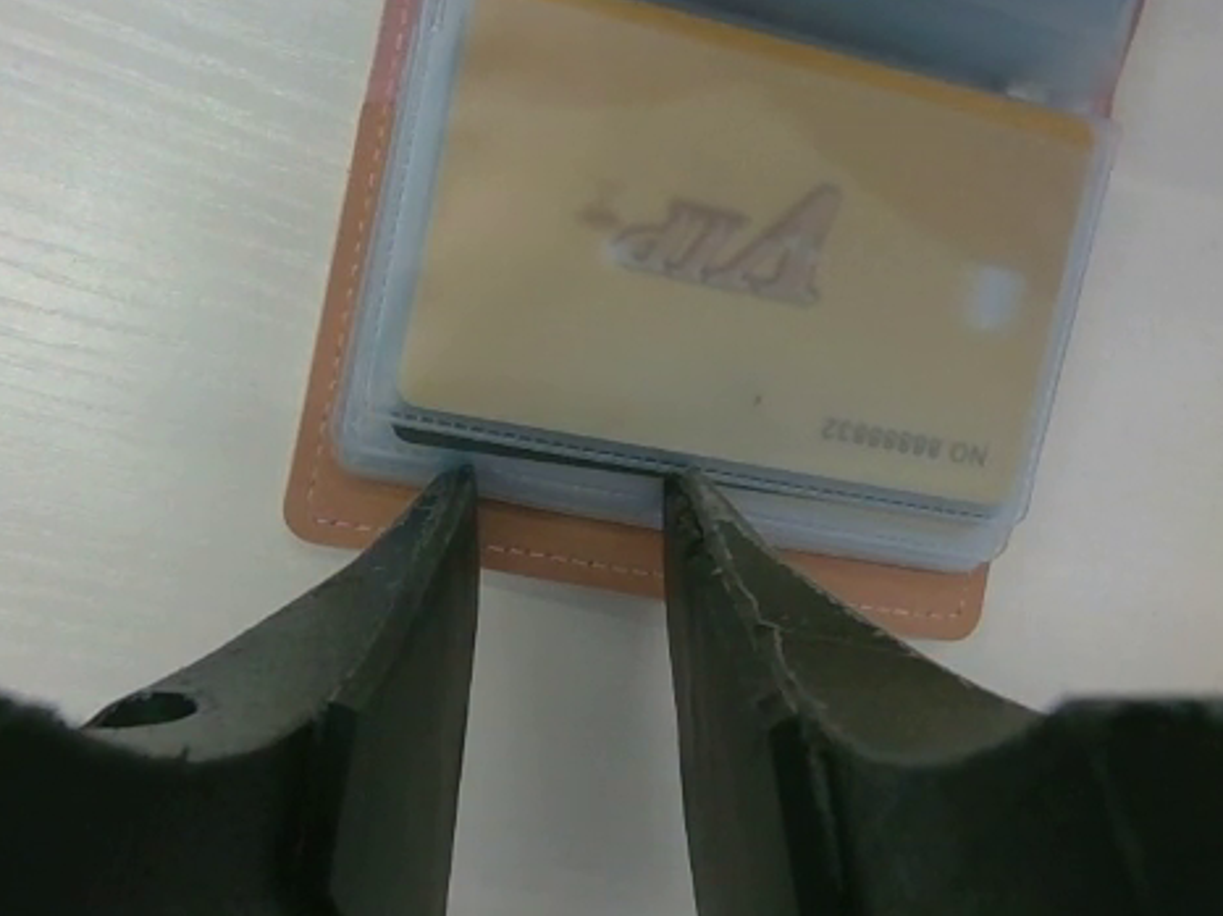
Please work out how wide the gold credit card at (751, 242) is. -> 5.4 centimetres, roughly.
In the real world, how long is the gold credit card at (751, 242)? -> I make the gold credit card at (751, 242) about 8.6 centimetres.
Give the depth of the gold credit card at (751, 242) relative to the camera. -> It's 14.5 centimetres away.
